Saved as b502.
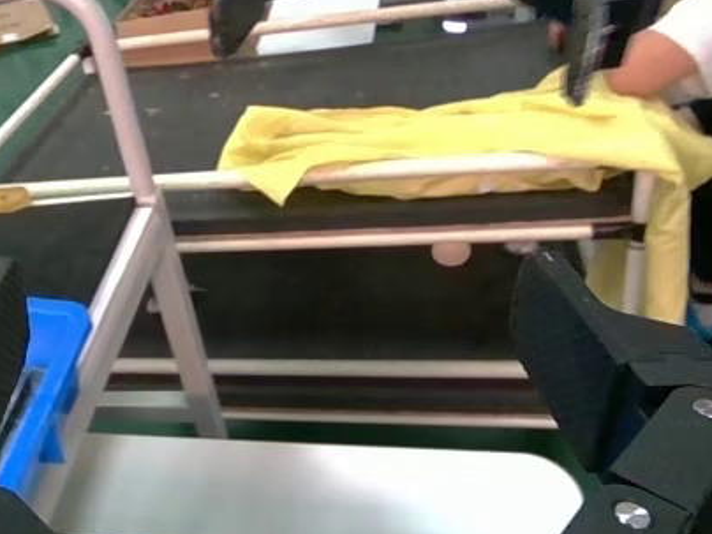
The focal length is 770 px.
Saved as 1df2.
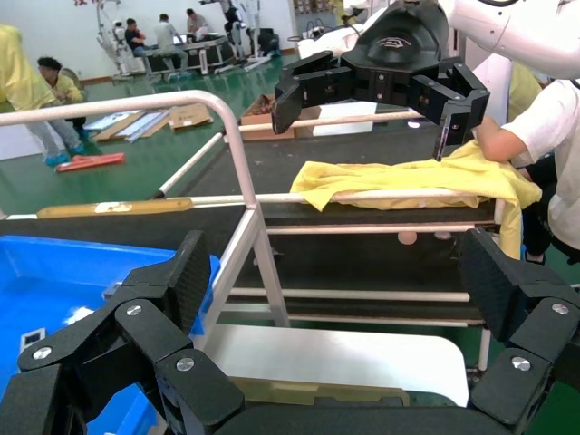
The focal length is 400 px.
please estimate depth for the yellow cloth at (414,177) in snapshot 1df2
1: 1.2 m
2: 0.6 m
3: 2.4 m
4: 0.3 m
1
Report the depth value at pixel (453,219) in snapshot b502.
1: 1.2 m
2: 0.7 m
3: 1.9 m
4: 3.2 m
1
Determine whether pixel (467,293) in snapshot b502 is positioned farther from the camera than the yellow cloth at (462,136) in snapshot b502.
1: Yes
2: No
1
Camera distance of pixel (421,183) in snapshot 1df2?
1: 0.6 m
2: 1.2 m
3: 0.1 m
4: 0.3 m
2
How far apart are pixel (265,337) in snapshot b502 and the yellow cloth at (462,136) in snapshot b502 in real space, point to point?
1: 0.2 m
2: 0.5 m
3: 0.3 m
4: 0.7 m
4
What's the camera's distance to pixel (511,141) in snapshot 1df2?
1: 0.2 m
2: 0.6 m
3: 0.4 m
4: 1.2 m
4
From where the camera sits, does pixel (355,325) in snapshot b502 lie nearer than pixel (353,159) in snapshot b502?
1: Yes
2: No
2
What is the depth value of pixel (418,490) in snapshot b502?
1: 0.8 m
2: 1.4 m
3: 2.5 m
1
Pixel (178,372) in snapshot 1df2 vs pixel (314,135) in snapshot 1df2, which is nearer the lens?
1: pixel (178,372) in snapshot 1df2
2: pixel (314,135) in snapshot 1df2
1
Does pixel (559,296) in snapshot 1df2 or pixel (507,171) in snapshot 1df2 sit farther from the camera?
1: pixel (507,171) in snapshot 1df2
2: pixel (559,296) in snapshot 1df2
1
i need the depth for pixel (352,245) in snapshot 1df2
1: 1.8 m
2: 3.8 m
1
